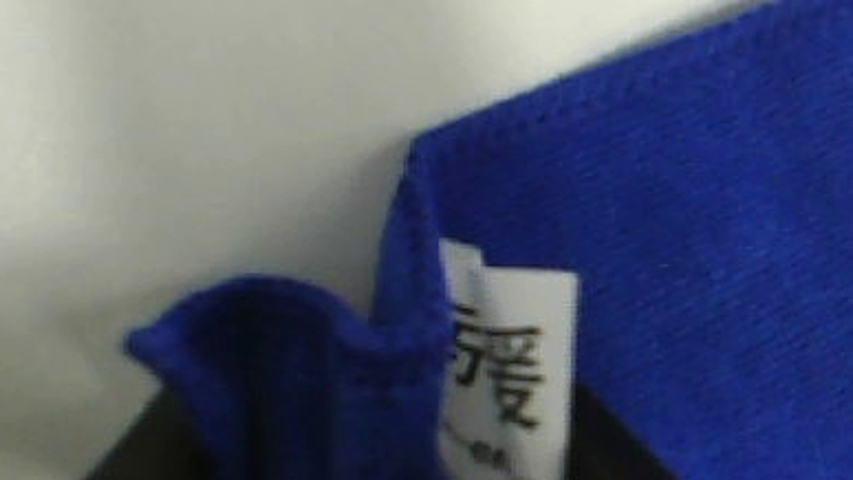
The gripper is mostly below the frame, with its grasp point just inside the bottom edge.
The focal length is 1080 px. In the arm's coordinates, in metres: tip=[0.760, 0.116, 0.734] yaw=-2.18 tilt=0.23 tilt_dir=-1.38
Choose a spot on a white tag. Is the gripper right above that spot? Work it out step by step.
White tag: pixel (510, 393)
Spot straight below the gripper: (363, 467)
Offset right in the image ~ 0.009 m
Offset up in the image ~ 0.016 m
Image right, in the arm's axes = (cos(yaw), sin(yaw)) = (cos(-2.18), sin(-2.18)) = (-0.572, -0.820)
Image up, in the arm's axes = (-sin(yaw), cos(yaw)) = (0.820, -0.572)
Move = offset right * image right + offset up * image up = 0.009 * (-0.572, -0.820) + 0.016 * (0.820, -0.572) = (0.008, -0.017) m
Target = tip + move = (0.760, 0.116) + (0.008, -0.017) = (0.768, 0.099) m
Distance to move = sqrt(0.008**2 + (-0.017)**2) = 0.019 m
Lined up (within 0.02 m)? 0.019 < 0.02, so yes
